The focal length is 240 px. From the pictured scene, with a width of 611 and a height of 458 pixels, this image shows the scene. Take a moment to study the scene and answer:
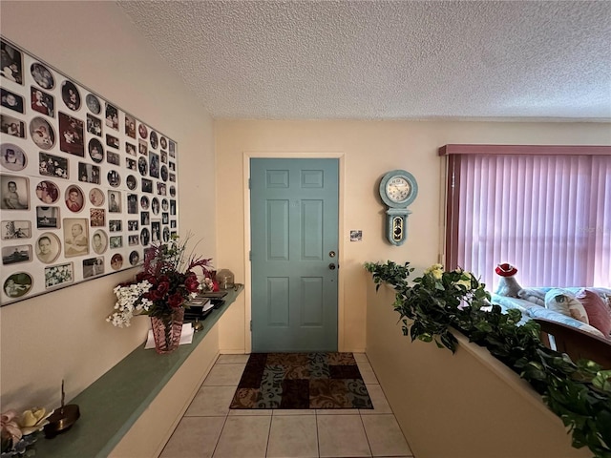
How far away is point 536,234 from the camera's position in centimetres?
244

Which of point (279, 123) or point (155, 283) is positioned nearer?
point (155, 283)

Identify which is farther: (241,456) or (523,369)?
(241,456)

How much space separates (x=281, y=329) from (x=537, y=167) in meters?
3.07

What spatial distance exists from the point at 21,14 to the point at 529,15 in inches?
79.5

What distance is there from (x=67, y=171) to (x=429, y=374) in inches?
71.8

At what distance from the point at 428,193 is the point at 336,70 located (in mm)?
1539

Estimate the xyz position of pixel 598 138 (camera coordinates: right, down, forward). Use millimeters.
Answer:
(2933, -904, 2408)

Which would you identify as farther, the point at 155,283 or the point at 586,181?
the point at 586,181

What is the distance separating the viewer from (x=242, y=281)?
97.0 inches

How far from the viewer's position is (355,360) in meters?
2.36

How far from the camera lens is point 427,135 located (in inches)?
95.8

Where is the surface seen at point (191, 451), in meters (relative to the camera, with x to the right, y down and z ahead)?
(-0.69, 1.34, 1.45)

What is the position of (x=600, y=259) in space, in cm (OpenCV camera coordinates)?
(300, 30, 244)

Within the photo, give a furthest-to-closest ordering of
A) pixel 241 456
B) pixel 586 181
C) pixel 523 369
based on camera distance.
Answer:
pixel 586 181 > pixel 241 456 > pixel 523 369

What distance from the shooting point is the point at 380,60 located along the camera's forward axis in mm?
1480

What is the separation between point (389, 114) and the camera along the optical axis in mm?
2268

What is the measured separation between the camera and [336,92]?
1858mm

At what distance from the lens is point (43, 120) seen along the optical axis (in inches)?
30.1

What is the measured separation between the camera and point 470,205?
244 cm

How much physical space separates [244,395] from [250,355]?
1.86 ft

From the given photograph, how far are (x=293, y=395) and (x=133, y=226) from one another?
1660mm

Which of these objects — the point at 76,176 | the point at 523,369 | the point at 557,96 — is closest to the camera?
the point at 523,369
